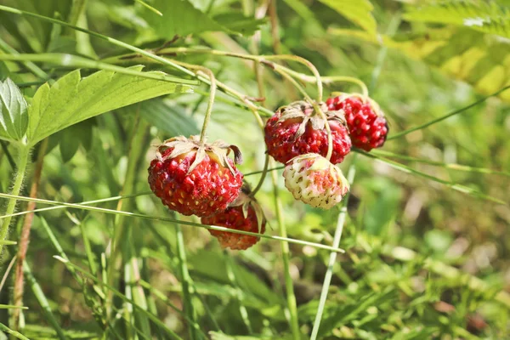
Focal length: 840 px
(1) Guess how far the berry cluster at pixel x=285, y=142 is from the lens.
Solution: About 134 mm.
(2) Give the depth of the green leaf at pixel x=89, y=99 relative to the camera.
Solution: About 122 mm.
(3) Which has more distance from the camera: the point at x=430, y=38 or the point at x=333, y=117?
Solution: The point at x=430, y=38.
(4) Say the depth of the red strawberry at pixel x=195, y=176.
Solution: About 126 mm.
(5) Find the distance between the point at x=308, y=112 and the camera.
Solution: About 137 mm.
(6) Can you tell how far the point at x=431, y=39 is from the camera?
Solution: About 190 mm.
